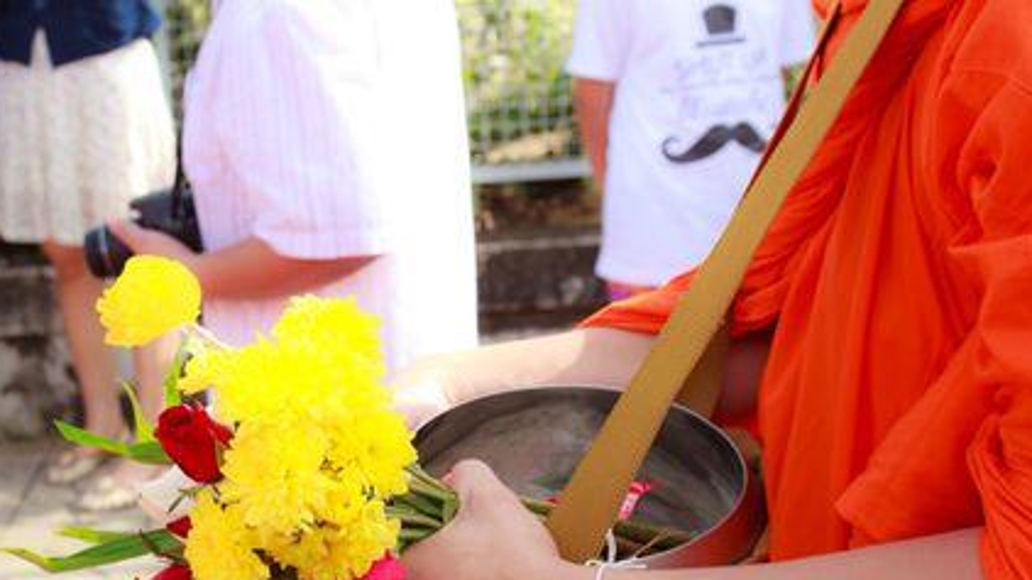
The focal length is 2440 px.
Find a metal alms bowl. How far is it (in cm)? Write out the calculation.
Position in the image: (563, 441)
Opposite edges: (438, 414), (761, 510)
Size in pixels = sqrt((761 - 438)**2 + (510 - 414)**2) = 337 px
Actual size ~ 18.4 cm
Distance = focal length * actual size / size in pixels = 2440 * 18.4 / 337 = 133.2 cm
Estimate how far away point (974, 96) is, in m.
1.044
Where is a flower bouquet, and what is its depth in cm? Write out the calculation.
Position in the image: (267, 468)
Opposite edges: (101, 316), (668, 546)
Size in pixels = sqrt((668 - 101)**2 + (546 - 316)**2) = 612 px
Actual size ~ 28.0 cm
Distance = focal length * actual size / size in pixels = 2440 * 28.0 / 612 = 111.6 cm
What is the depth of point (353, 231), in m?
1.812
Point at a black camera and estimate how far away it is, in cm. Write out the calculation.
Position in the image: (152, 219)
Opposite edges: (86, 263), (194, 201)
Size in pixels = sqrt((194 - 86)**2 + (263 - 201)**2) = 125 px
Actual size ~ 10.1 cm
Distance = focal length * actual size / size in pixels = 2440 * 10.1 / 125 = 197.2 cm
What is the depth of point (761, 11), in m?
2.686
